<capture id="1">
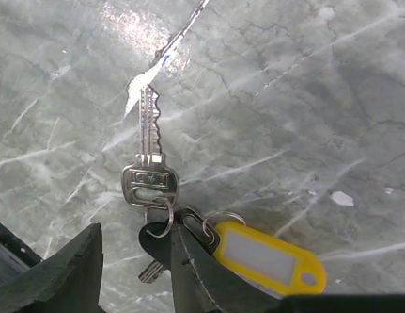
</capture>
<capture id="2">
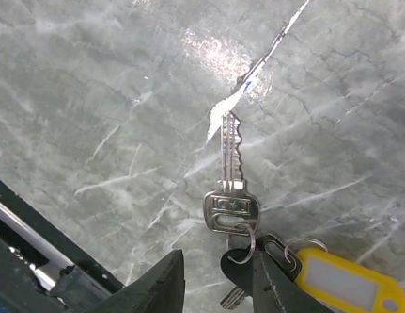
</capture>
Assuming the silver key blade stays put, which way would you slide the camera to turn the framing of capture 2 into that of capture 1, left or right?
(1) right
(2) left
(1) right
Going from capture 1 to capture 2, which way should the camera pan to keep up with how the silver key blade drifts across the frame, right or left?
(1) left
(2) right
(2) right
